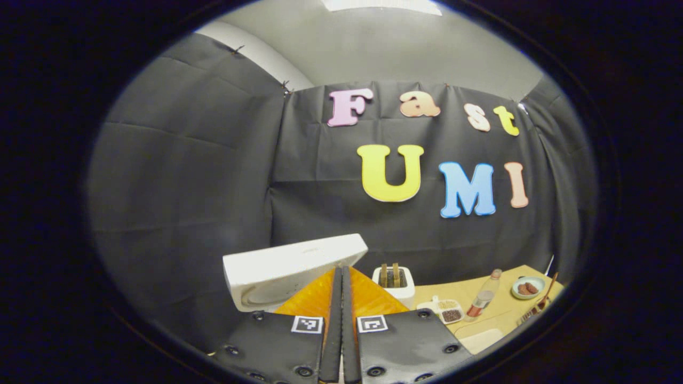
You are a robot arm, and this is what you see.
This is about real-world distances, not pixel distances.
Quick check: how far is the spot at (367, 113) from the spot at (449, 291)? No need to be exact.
Approx. 1239 millimeters

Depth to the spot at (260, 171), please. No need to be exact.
Approx. 965 millimeters

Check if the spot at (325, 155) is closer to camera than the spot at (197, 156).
No

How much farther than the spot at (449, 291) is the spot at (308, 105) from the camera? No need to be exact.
Approx. 592 millimeters

